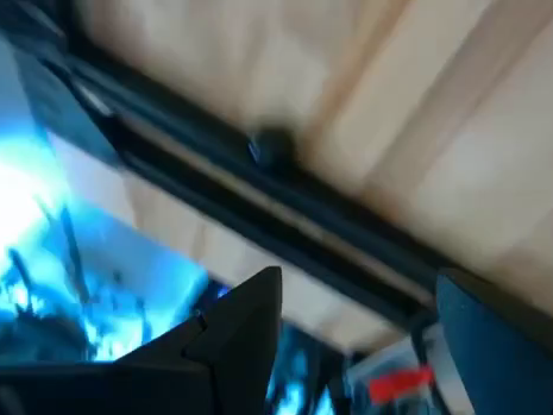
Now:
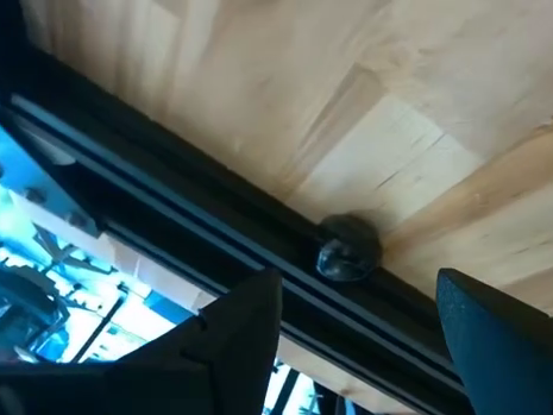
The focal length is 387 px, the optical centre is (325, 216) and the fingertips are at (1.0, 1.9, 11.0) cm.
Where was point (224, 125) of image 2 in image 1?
[195, 74]
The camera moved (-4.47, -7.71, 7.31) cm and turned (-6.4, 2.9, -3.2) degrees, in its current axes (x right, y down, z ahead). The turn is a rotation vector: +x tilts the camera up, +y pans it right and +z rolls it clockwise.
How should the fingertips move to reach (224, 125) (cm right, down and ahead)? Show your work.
In image 1: (195, 74)
Lens distortion: small
Without the rotation = (195, 74) rotated by (6.4, -2.9, 3.2) degrees = (176, 11)
Shift in y = 11 - 125 = -114 px
Pixels from centre = 11 - 216 = -205 px
Depth = (focal length * move down - pixels from centre * move ahead) / shift = (387 * (-7.71) - (-205) * 7.31) / (-114) = (-2983.77 - (-1498.55)) / (-114) = -1485.22 / (-114) = 13.0 cm
Right of the camera = (x - centre x) * depth / focal length = (224 - 325) * 13.0 / 387 = -3.4 cm
Down from the camera = (y - centre y) * depth / focal length = (125 - 216) * 13.0 / 387 = -3.1 cm
Offset = (right, down, depth) - fingertips = (-3.4, -3.1, 13.0) - (1.0, 1.9, 11.0) = (-4.4, -5.0, 2.0) cm
Between the fingers? no
